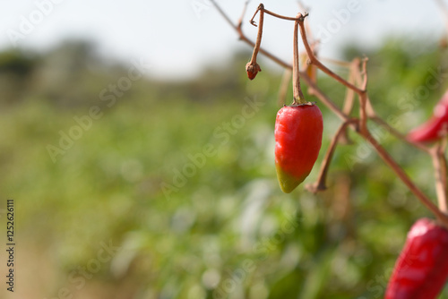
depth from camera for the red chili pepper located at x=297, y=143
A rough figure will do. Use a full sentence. The distance from the camera to the red chili pepper located at x=297, y=143 is 24cm.
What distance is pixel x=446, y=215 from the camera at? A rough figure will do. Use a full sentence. The depth of pixel x=446, y=215 is 32cm.
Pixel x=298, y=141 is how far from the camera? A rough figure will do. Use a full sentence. The range from the camera to pixel x=298, y=141 is 24cm.
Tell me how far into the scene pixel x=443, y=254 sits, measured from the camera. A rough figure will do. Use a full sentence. Looking through the camera, pixel x=443, y=254 is about 35cm away.
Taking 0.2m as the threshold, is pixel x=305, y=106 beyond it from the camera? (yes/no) yes
